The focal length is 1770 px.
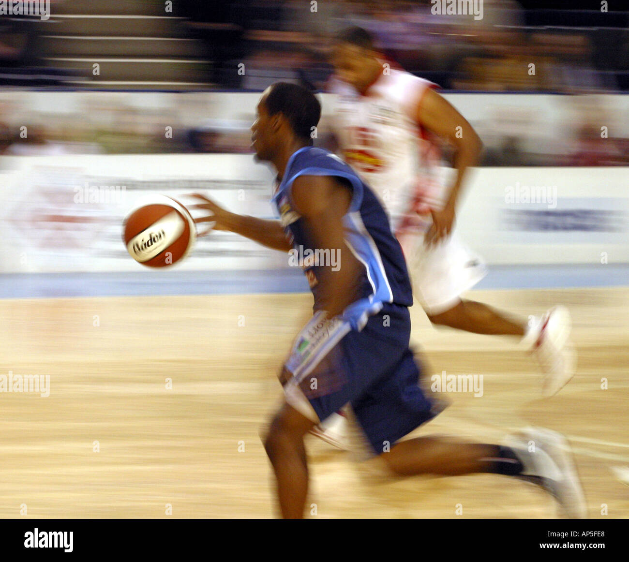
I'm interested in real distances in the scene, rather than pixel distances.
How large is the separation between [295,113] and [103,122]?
1308cm

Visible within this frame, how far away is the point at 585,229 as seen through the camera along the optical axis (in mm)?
19328

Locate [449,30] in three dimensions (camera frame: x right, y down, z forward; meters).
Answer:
(1.59, -2.95, 20.92)

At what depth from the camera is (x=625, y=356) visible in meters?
11.6

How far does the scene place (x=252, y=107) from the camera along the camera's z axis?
19.0m

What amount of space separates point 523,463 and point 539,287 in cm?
1112

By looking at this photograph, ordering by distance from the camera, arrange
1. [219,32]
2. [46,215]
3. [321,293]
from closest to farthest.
1. [321,293]
2. [46,215]
3. [219,32]

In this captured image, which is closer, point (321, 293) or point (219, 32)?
point (321, 293)

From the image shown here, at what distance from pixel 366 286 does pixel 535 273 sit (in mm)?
13246

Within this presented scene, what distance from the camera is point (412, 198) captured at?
309 inches

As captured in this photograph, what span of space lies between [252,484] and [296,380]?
1803mm

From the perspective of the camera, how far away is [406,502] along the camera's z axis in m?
6.68

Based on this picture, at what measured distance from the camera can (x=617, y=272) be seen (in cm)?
1891

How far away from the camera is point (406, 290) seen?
5664 mm

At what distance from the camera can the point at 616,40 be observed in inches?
876

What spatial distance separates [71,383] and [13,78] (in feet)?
32.5

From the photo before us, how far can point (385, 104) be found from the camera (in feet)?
25.7

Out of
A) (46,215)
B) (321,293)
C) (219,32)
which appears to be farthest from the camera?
(219,32)

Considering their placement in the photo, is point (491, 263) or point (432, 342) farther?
point (491, 263)

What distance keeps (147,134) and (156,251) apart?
1197 centimetres

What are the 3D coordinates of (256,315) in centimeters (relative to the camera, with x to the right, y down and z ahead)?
(-48, 29, 1464)

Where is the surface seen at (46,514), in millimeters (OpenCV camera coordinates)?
(-965, 841, 6375)

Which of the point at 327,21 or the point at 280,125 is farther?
the point at 327,21
